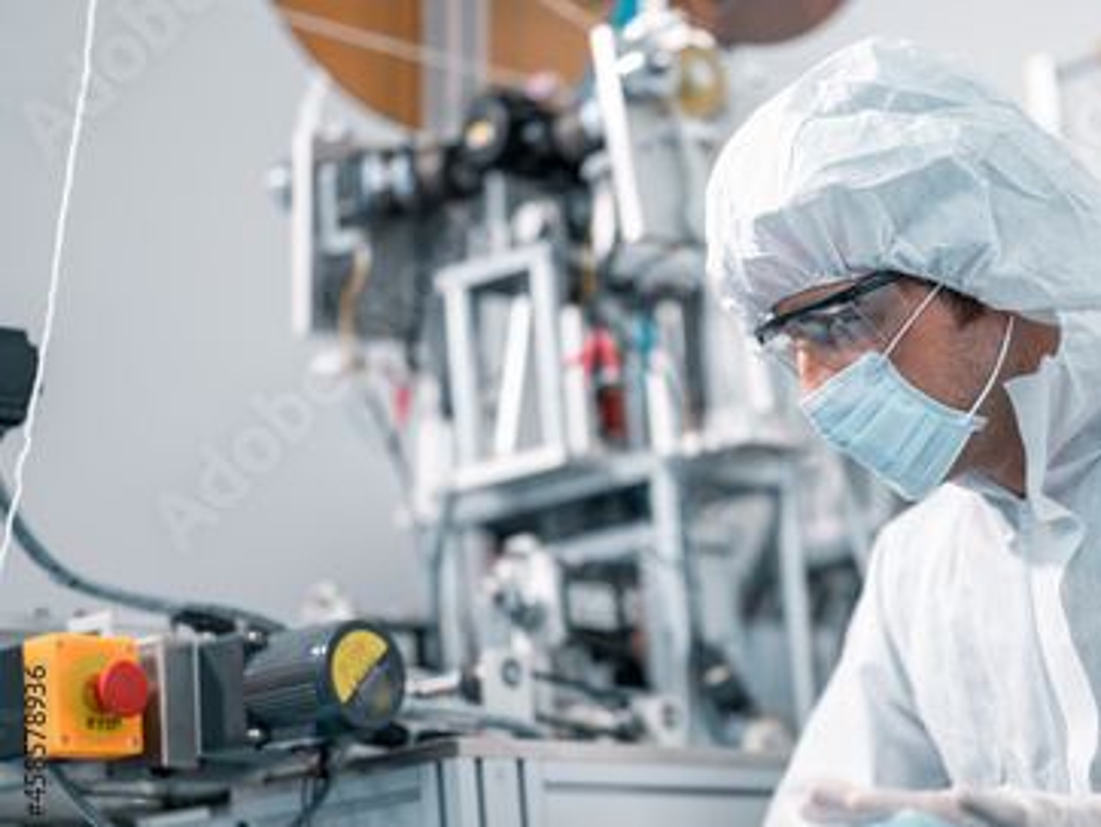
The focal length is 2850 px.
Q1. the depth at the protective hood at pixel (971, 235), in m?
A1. 1.817 m.

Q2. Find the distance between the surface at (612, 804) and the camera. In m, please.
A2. 2.114 m.

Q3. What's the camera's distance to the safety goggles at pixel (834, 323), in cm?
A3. 188.5 cm.

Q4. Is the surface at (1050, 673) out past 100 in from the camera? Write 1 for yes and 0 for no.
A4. 0

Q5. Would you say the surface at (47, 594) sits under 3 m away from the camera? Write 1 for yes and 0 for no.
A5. 1

